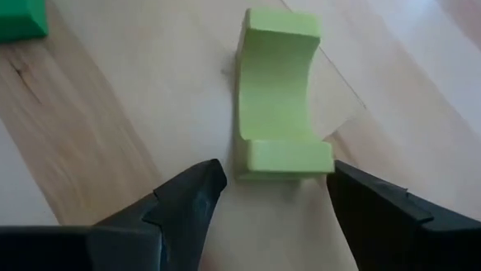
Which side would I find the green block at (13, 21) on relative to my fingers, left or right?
left
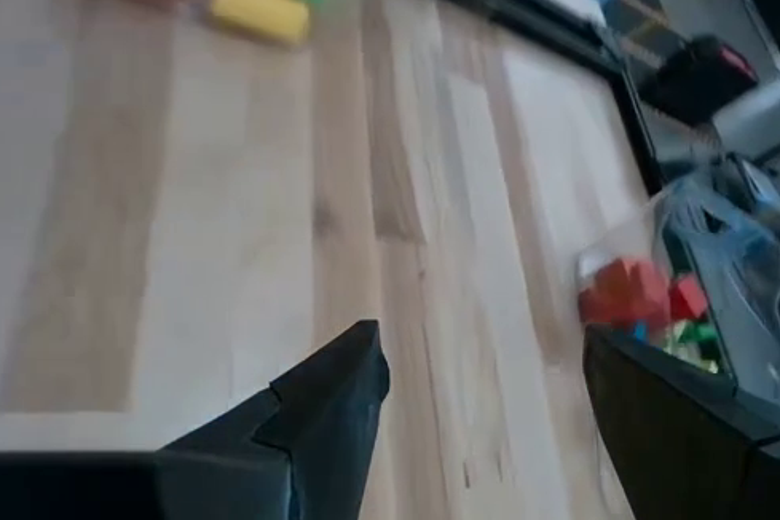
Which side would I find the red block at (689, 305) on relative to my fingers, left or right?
right
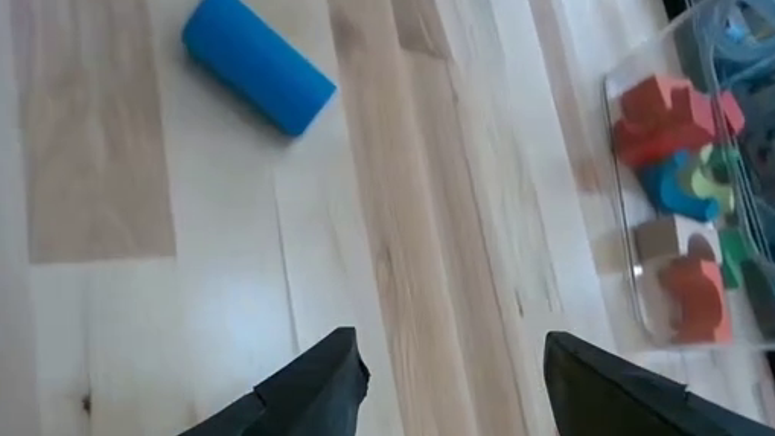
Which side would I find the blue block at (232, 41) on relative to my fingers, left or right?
left
